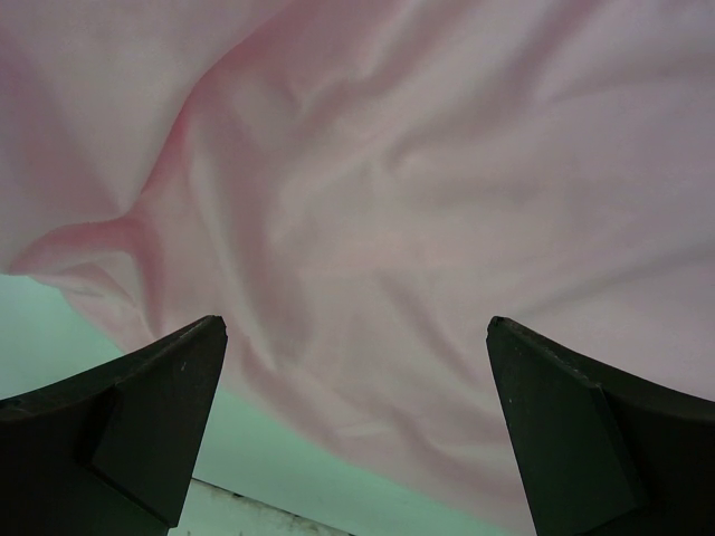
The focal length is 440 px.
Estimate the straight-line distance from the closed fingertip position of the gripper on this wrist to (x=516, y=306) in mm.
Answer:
131

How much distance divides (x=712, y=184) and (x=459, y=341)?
0.145m

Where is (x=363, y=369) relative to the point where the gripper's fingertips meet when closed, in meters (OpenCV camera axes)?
(0.006, 0.045, 0.134)

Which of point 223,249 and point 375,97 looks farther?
point 223,249

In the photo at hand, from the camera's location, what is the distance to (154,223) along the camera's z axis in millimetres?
346

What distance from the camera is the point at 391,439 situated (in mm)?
278

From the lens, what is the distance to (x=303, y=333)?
0.300 m

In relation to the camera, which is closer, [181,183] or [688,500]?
[688,500]

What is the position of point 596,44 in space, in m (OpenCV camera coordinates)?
(0.124, -0.113, 0.222)

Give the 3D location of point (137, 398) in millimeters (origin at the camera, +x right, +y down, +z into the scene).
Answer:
(-46, 28, 93)

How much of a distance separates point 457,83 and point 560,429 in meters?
0.206

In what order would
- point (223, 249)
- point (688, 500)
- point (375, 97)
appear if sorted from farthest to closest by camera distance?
point (223, 249) → point (375, 97) → point (688, 500)

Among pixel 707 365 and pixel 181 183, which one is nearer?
pixel 707 365

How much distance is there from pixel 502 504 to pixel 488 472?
1.9 cm

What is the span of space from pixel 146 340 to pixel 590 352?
12.85 inches

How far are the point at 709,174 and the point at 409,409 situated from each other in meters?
0.199

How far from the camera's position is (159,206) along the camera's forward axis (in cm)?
34.2

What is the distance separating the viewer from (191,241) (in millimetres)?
335

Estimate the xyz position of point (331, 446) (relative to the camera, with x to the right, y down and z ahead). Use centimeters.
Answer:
(-1.5, 12.2, 29.7)

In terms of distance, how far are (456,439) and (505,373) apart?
14.7 centimetres

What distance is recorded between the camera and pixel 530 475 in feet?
0.372

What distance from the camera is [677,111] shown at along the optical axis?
0.209 metres

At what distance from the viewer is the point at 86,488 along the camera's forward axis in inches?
2.97

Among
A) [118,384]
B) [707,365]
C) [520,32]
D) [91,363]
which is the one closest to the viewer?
[118,384]

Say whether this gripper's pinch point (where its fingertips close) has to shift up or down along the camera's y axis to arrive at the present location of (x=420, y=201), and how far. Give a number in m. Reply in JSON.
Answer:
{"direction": "up", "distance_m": 0.059}

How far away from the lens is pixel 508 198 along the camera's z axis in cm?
24.2

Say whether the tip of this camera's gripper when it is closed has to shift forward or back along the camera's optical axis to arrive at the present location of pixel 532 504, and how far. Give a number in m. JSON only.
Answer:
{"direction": "back", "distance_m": 0.037}
